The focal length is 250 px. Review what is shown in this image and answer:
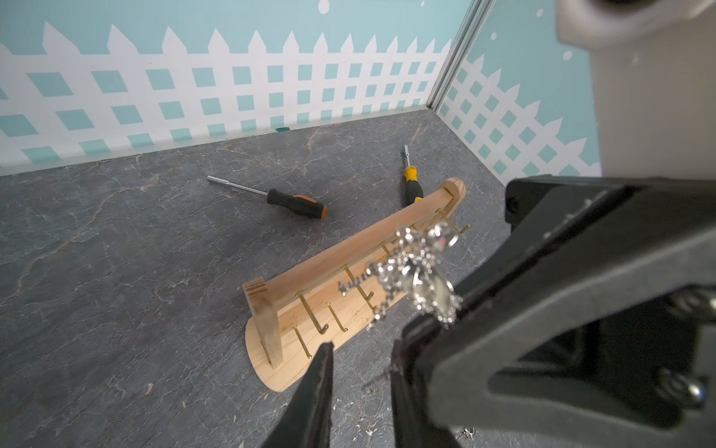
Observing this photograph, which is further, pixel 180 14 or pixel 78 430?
pixel 180 14

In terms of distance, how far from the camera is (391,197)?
1.656 feet

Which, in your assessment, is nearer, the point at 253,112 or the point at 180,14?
the point at 180,14

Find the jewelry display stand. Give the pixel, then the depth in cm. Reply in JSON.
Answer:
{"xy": [348, 248], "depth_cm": 20.3}

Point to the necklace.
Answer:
(422,267)

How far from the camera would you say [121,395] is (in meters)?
0.250

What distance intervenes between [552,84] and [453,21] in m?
0.270

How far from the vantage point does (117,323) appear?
28.1 cm

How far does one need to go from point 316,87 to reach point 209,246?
380 mm

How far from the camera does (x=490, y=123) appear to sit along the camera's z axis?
676 millimetres

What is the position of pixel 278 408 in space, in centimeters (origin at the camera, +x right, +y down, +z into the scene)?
(-9.2, 19.8, 27.6)

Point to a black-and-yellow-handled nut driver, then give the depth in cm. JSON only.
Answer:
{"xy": [412, 185], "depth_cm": 50.2}

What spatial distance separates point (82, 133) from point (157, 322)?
31.7 centimetres

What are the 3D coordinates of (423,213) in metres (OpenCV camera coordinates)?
(0.063, -0.003, 0.251)

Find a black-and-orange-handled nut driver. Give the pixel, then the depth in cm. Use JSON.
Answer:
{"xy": [296, 204], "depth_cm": 40.3}

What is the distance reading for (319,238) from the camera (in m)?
0.410

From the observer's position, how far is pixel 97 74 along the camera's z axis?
0.346m

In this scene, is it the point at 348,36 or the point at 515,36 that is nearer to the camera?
the point at 348,36

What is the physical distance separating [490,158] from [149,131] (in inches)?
30.63

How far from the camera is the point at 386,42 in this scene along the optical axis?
562 mm

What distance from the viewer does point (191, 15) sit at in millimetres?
355
